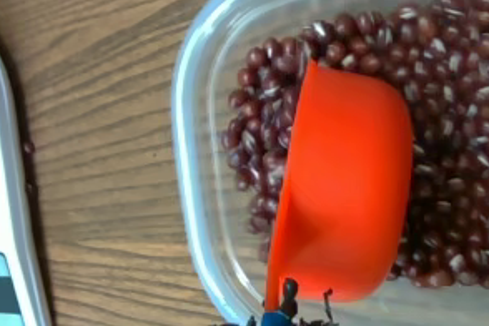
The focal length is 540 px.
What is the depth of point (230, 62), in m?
0.17
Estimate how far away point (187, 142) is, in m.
0.17
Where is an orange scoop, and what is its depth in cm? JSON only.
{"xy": [345, 195], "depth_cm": 12.2}
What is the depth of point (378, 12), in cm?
16.6
